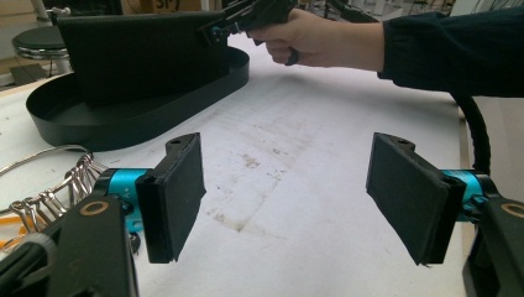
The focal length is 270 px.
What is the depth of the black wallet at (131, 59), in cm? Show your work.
Real size ≈ 18.4 cm
Edge pixels: (71, 62), (227, 55)
Size in pixels = √((227 − 71)² + (62 − 55)²) = 156 px
Depth = focal length × real size ÷ size in pixels = 270 × 18.4 ÷ 156 = 31.8 cm
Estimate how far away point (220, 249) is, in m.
0.179
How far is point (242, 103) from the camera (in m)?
0.350
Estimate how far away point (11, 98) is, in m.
0.336
